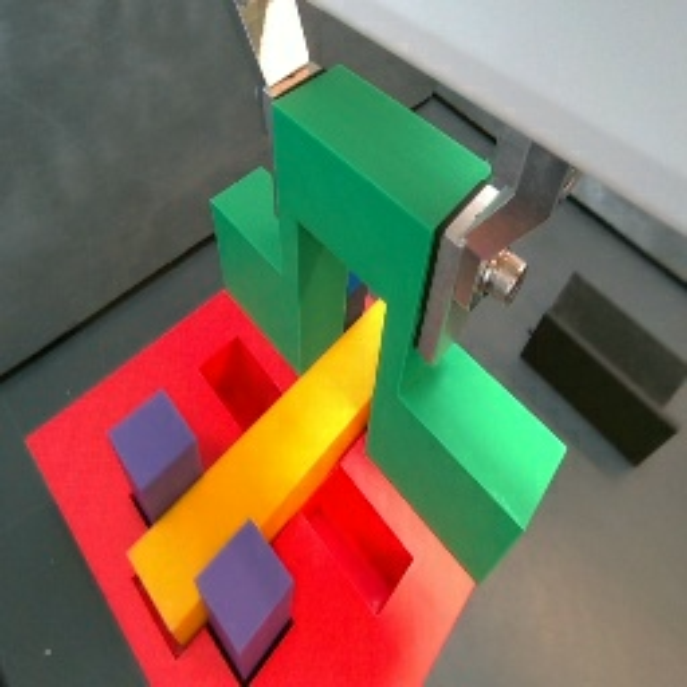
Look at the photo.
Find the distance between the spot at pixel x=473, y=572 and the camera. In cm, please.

It's 16.0 cm away.

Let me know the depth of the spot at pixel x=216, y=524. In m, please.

That's 0.212 m.

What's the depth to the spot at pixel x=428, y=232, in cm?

Looks like 10.6 cm.

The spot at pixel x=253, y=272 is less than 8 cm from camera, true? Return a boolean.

False

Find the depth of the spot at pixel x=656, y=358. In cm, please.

38.6 cm or so.

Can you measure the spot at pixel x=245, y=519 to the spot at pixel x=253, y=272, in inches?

It's about 3.8 in.

